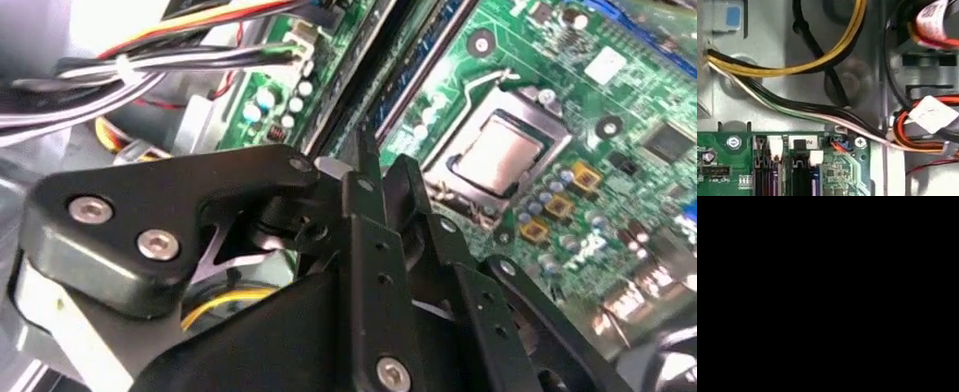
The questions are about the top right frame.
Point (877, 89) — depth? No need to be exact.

About 24 centimetres

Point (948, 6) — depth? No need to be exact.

About 18 centimetres

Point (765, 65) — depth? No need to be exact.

About 23 centimetres

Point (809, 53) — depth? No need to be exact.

About 24 centimetres

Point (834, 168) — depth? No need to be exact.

About 22 centimetres

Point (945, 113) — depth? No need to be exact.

About 15 centimetres

